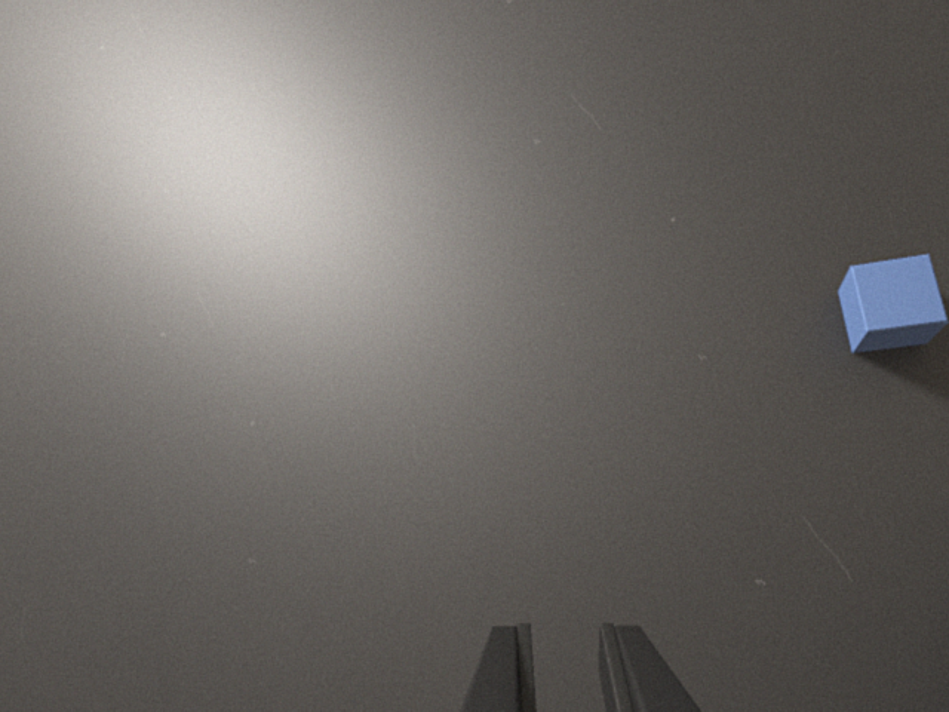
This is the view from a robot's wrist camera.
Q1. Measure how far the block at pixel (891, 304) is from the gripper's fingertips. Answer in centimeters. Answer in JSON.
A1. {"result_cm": 13}

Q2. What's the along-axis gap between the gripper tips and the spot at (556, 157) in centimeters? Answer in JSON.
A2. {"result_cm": 16}

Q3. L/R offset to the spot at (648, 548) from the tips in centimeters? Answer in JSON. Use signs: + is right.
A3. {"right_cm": 3}

